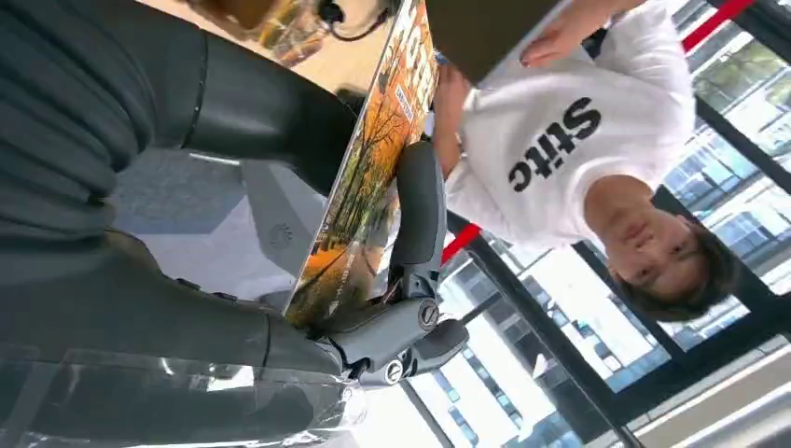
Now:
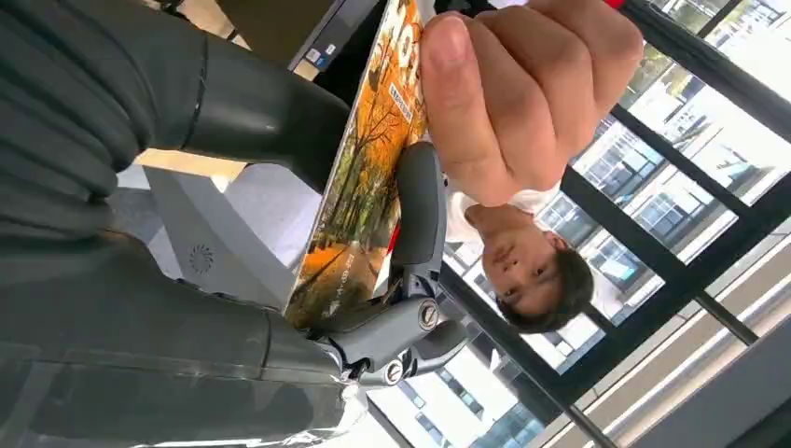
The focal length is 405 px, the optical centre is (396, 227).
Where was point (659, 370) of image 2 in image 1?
[728, 404]
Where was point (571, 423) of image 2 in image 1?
[618, 442]
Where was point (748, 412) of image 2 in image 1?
out of view
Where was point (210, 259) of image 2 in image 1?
[289, 238]
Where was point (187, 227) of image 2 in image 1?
[271, 204]
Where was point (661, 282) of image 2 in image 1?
[743, 309]
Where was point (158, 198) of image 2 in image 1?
[245, 174]
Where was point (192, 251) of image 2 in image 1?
[273, 229]
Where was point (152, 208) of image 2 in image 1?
[235, 182]
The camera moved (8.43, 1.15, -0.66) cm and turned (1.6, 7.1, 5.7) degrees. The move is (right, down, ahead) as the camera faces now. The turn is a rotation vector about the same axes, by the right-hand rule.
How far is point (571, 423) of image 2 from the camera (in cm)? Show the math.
In image 1: (618, 442)
Lens distortion: small
Without the rotation = (618, 442) rotated by (-1.6, -7.1, -5.7) degrees = (579, 423)
Parallax in x = 579 - 571 = 8 px, too small to triangulate
Depth ≈ 345.1 cm
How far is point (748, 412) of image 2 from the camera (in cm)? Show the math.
In image 1: out of view, so can't triangulate
Depth ≈ 269.1 cm
